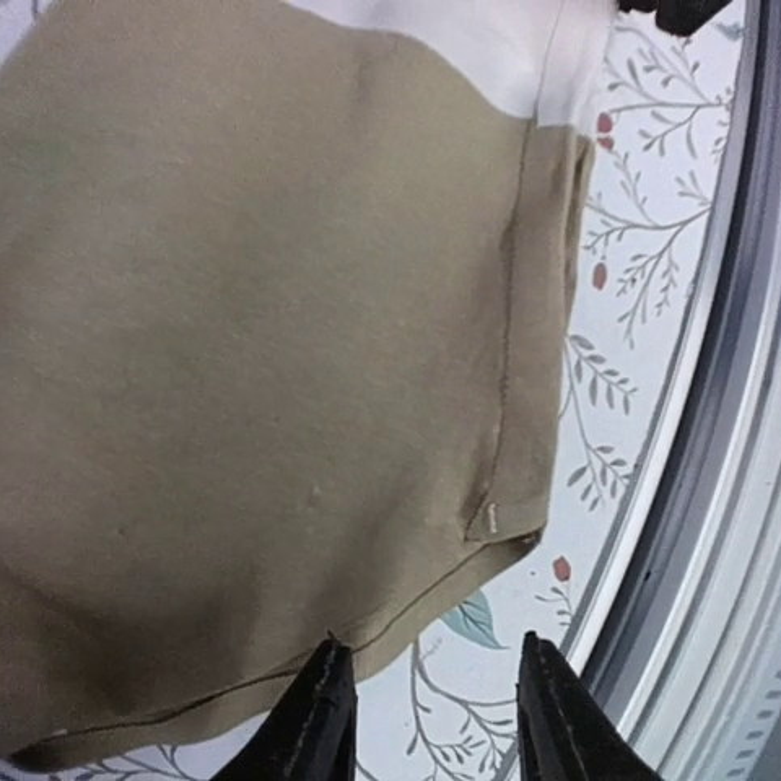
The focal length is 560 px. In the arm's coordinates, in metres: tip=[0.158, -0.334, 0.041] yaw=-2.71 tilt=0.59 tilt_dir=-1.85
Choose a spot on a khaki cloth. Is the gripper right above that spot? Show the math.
Khaki cloth: pixel (248, 253)
Going straight down, the gripper lands at: (379, 597)
Offset right in the image: about -0.029 m
Offset up in the image: about 0.081 m
Image right, in the arm's axes = (cos(yaw), sin(yaw)) = (cos(-2.71), sin(-2.71)) = (-0.908, -0.418)
Image up, in the arm's axes = (-sin(yaw), cos(yaw)) = (0.418, -0.908)
Move = offset right * image right + offset up * image up = -0.029 * (-0.908, -0.418) + 0.081 * (0.418, -0.908) = (0.060, -0.061) m
Goal = tip + move = (0.158, -0.334) + (0.060, -0.061) = (0.218, -0.395) m
Distance to move = sqrt(0.060^2 + (-0.061)^2) = 0.086 m
Lined up (within 0.02 m)? 0.086 >= 0.02, so no
